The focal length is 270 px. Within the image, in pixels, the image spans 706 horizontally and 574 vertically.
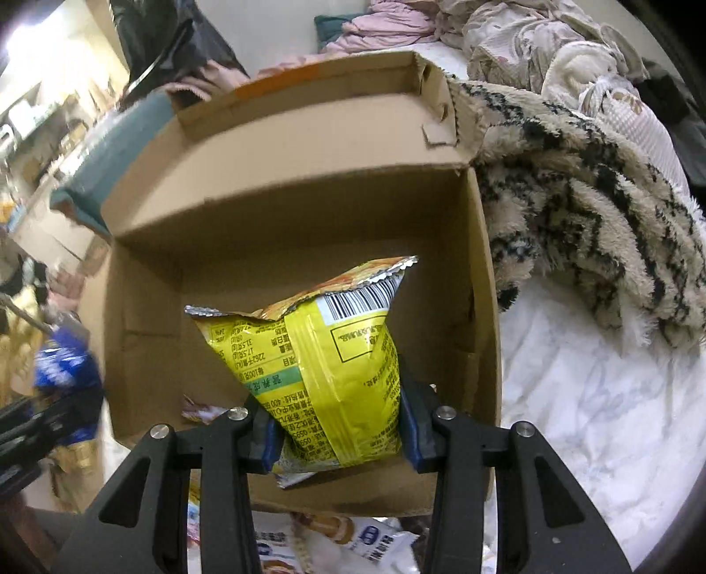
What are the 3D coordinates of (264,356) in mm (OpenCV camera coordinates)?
(-24, 20, 81)

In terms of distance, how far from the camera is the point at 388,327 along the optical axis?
220mm

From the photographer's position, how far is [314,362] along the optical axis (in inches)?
3.13

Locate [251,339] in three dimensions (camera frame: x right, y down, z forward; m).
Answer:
(-0.029, 0.014, 0.083)

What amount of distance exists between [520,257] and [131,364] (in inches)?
13.66

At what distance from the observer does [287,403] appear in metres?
0.079

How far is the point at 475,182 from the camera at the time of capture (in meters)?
0.122

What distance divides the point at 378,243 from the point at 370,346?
0.537ft

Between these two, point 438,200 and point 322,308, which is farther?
point 438,200

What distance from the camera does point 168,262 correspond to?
248 mm

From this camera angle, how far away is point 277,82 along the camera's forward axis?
0.735ft

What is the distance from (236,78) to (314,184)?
0.764m

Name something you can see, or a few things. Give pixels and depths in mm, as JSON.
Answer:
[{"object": "yellow snack bag", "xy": [318, 362], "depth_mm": 80}, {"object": "small reddish wrapper", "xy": [199, 409], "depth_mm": 231}, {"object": "box floor", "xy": [246, 285], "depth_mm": 253}]

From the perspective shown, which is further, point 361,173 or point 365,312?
point 361,173

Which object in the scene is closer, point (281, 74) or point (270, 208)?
point (270, 208)

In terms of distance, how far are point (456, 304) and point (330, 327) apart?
13.5cm

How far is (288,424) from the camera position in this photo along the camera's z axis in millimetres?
80

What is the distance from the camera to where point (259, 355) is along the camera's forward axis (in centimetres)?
8.2
